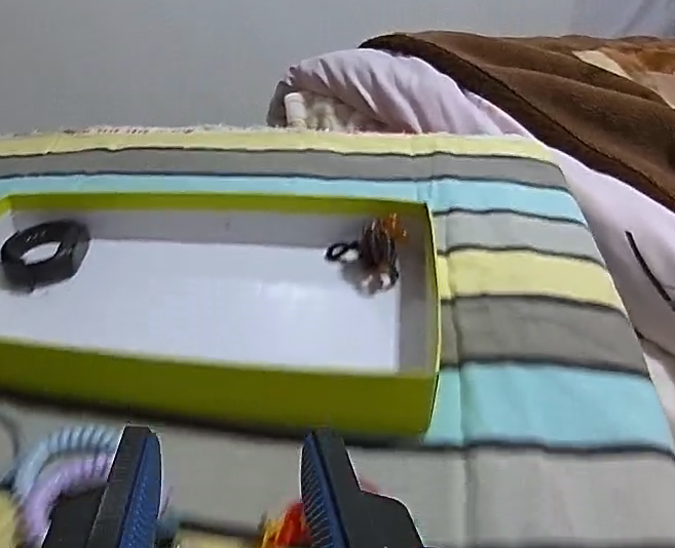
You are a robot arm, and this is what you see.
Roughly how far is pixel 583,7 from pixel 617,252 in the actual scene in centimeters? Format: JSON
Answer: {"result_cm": 165.5}
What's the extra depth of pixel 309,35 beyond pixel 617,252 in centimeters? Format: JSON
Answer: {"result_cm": 99.3}
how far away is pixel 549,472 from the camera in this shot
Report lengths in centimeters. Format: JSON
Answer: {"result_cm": 23.6}
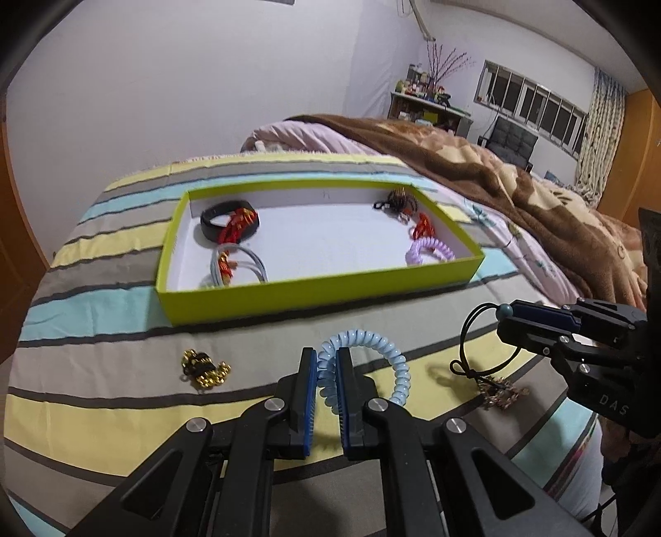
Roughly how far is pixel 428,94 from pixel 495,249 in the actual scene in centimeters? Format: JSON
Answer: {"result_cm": 252.5}
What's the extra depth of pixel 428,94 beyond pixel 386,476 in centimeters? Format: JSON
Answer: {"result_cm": 176.4}
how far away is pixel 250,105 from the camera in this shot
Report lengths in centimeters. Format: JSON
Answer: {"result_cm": 107.5}
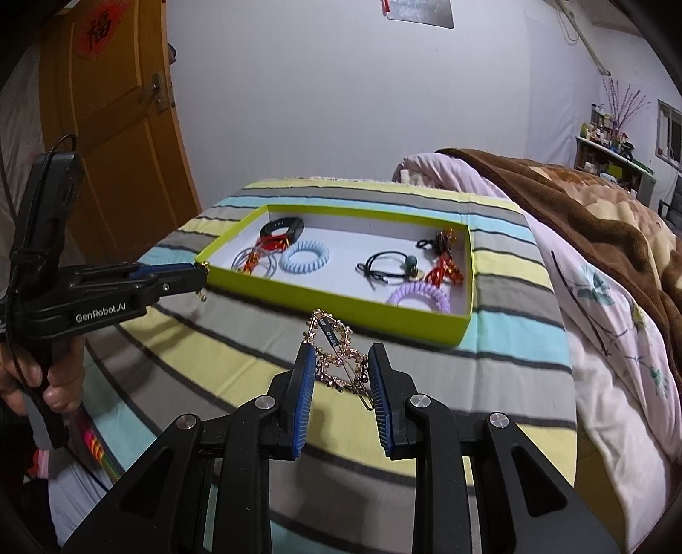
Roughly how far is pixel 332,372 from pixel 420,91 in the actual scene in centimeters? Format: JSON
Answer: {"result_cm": 149.4}
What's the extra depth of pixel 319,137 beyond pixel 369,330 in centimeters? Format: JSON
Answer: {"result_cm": 98.0}
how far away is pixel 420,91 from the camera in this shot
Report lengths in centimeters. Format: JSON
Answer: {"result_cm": 106.9}
